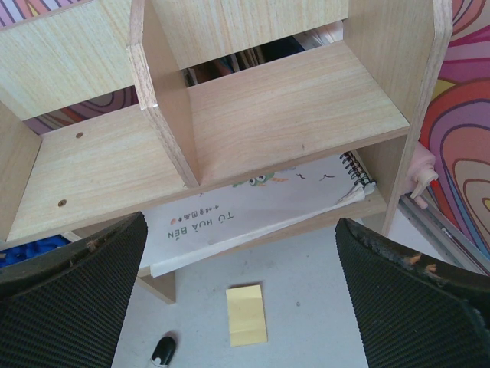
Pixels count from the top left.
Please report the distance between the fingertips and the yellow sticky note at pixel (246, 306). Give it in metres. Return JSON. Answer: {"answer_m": 0.325}
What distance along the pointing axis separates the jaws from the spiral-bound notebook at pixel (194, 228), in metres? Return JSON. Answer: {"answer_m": 0.115}
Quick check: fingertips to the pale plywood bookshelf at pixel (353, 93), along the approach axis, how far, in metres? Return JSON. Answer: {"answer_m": 0.162}
